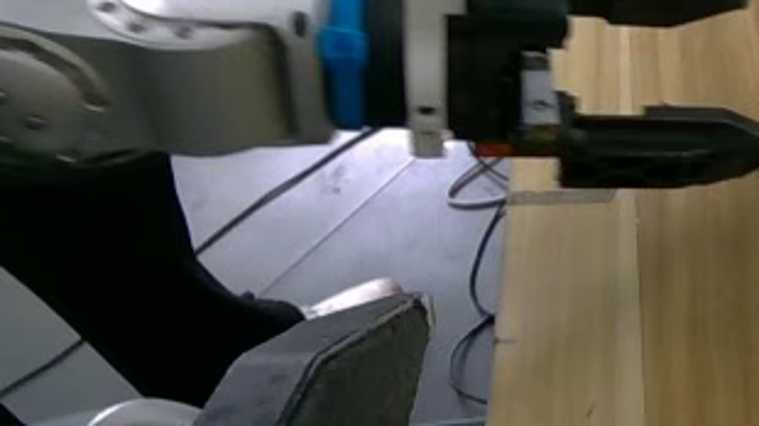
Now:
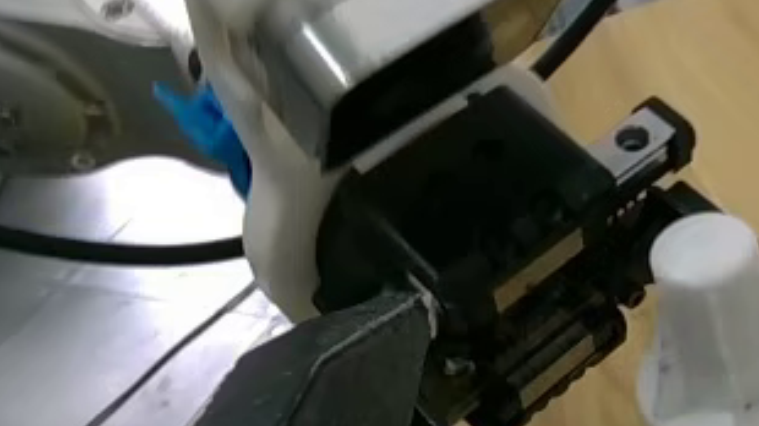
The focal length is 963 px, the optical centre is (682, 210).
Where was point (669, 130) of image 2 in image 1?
moved
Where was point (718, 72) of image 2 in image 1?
out of view
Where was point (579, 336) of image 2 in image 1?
moved
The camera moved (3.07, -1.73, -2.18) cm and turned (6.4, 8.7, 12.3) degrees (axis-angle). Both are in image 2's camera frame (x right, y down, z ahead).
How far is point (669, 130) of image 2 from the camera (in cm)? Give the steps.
In image 1: it moved, so can't triangulate
Estimated depth ≈ 17.6 cm
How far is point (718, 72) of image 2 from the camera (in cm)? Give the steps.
In image 1: out of view, so can't triangulate
Estimated depth ≈ 53.3 cm
